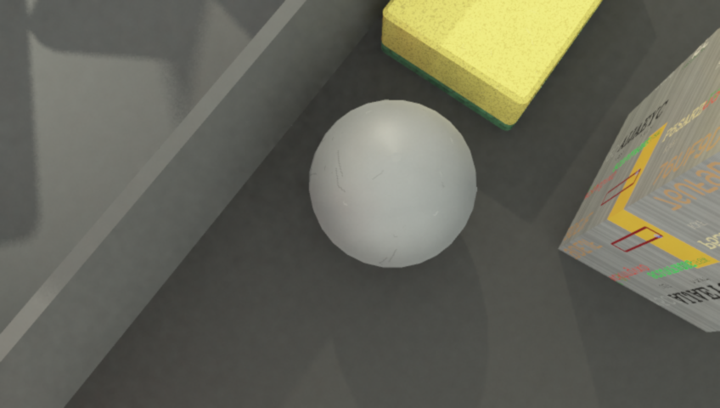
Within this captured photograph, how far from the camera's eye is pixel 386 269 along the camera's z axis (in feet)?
0.905

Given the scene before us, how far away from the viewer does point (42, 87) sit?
0.296m

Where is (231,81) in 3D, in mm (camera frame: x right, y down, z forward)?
(-45, -43, 218)

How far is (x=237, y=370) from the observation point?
266 millimetres

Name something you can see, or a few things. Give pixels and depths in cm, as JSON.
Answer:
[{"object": "ball", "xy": [392, 184], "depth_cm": 21.7}]

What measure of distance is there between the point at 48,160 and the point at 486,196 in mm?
202

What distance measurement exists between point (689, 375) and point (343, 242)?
0.159 metres

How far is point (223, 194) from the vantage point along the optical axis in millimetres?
272

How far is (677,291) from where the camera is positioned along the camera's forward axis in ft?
0.804

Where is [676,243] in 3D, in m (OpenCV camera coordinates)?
(0.105, 0.013, 0.207)

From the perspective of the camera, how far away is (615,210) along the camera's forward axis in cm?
21.5

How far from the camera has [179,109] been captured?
0.960 ft

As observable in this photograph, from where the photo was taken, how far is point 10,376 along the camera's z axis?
206mm

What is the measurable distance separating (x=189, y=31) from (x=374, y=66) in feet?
0.299

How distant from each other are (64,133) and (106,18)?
0.202ft

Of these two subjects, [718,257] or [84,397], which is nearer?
[718,257]

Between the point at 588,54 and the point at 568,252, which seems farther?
the point at 588,54

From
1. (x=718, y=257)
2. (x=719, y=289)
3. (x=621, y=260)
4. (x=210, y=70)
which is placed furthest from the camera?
(x=210, y=70)
